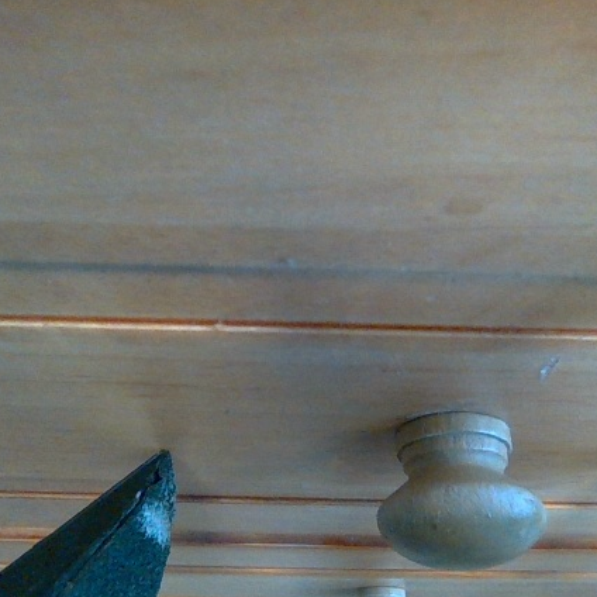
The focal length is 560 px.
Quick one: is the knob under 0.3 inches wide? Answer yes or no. no
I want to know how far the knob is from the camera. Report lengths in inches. 3.0
